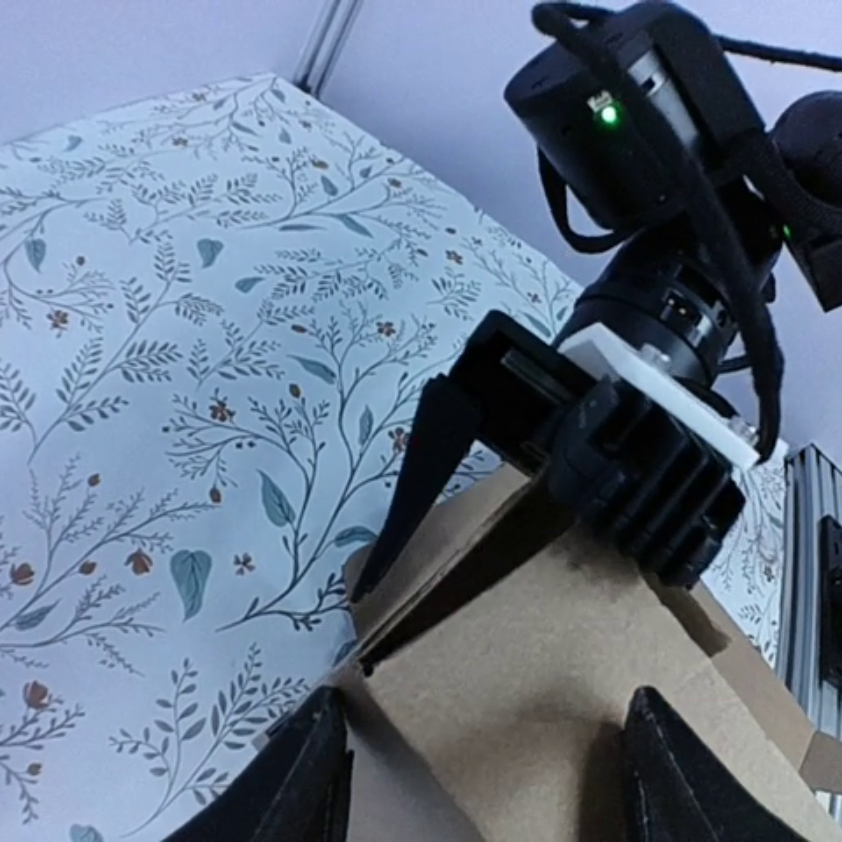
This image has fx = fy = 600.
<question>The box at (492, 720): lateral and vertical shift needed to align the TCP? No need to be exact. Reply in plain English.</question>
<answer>Just 1 mm right and 7 mm up.</answer>
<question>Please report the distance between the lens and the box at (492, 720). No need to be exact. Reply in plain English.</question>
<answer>It's about 85 mm away.</answer>
